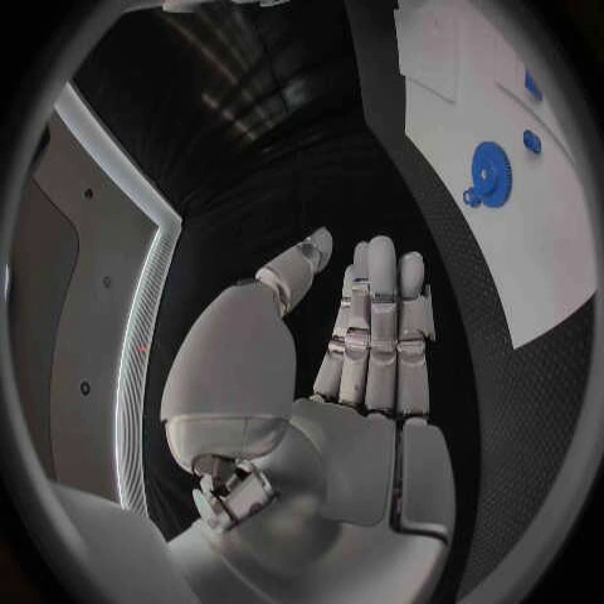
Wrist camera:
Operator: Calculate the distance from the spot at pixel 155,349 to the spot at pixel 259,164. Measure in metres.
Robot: 1.393
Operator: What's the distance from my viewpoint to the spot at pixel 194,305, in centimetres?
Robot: 93.0
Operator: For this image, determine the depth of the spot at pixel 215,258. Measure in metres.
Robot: 0.972
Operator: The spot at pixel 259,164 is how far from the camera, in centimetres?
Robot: 110.0
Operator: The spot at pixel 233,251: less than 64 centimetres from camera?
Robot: No
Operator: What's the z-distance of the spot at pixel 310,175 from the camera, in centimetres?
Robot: 90.2
